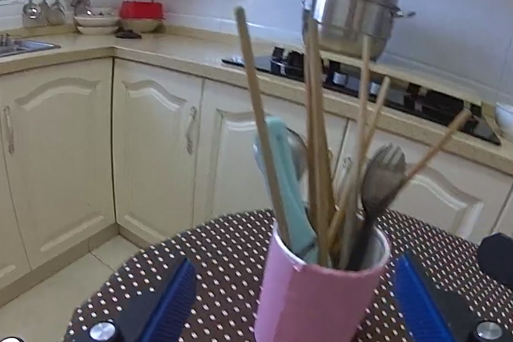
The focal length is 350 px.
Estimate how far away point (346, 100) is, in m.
0.75
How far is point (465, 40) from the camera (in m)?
1.06
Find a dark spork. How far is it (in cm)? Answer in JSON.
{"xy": [382, 178], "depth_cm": 22.1}
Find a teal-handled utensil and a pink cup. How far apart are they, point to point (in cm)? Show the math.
Teal-handled utensil: pixel (288, 184), depth ≈ 21.9 cm
Pink cup: pixel (317, 306), depth ≈ 20.6 cm
Offset in the image plane ≈ 7.8 cm
Depth offset = 21.9 - 20.6 = 1.3 cm
Distance = √(offset in the image plane² + depth offset²) = √(7.8² + 1.3²) = 7.9 cm
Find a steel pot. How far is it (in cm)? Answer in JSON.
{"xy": [351, 17], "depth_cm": 85.0}
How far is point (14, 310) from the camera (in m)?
0.82
